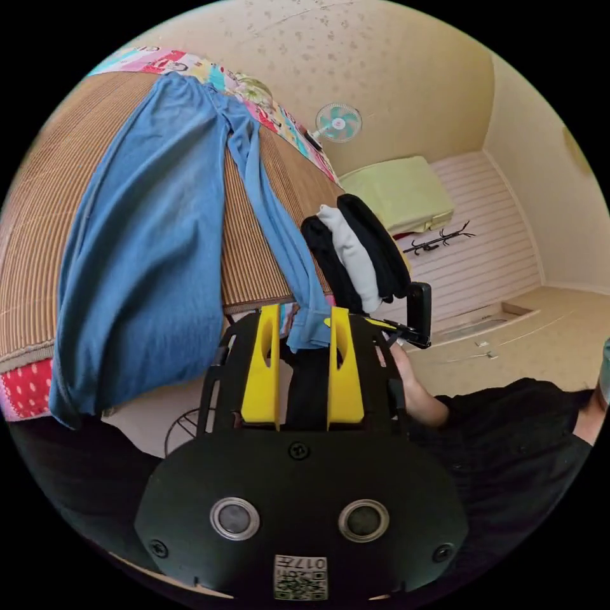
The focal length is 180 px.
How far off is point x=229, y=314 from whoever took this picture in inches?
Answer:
Close to 9.0 inches.
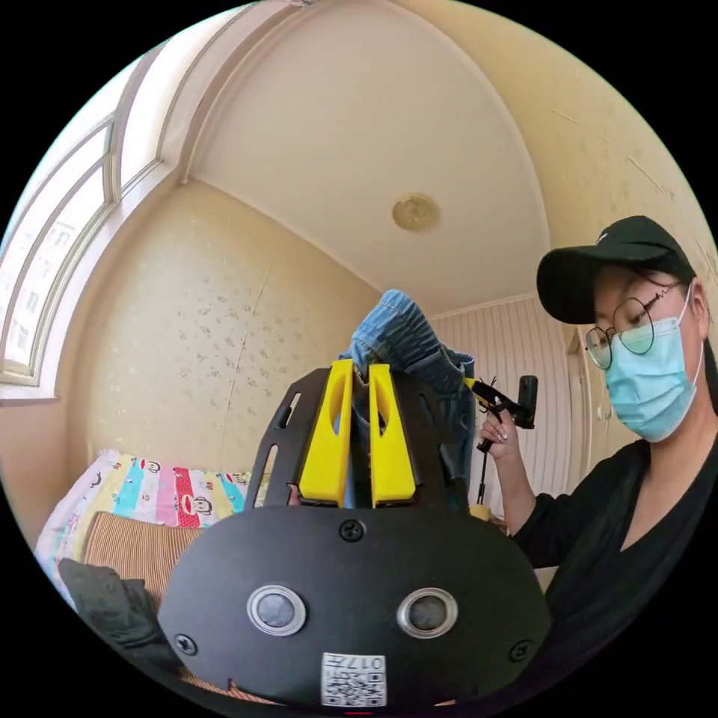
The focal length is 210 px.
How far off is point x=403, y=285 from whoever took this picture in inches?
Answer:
Close to 107.0 inches.
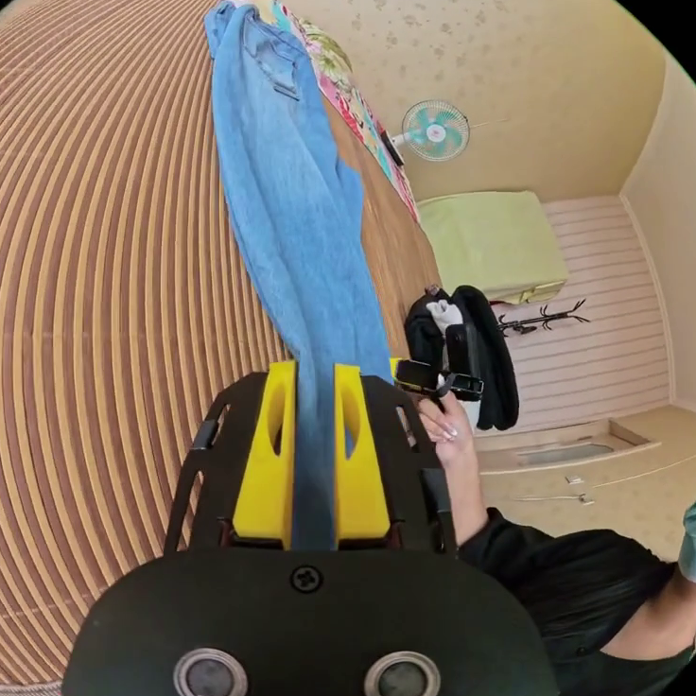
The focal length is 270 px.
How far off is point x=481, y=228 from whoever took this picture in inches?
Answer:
Close to 76.2 inches.
